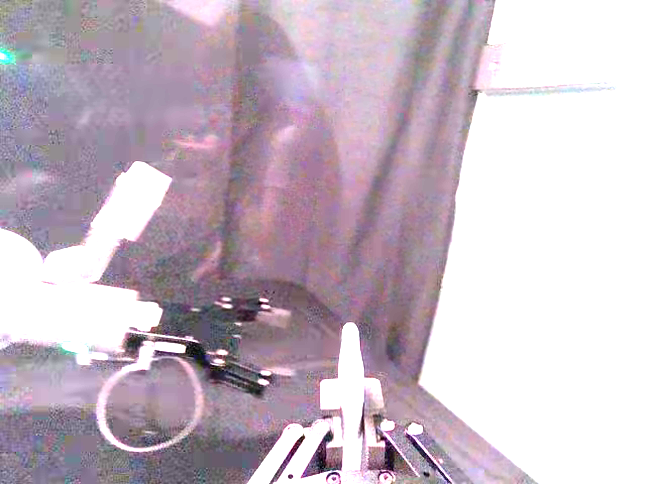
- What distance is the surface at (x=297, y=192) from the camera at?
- I'd estimate 0.853 meters.
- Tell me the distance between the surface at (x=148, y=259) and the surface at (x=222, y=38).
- Best guess: 0.440 meters.
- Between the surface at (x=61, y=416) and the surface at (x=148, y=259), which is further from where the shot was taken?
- The surface at (x=148, y=259) is the more distant one.
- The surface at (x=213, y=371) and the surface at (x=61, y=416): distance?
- roughly 0.186 meters
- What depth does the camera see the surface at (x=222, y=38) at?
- About 0.701 meters from the camera.
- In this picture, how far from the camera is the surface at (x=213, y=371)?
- It's about 0.351 meters away.
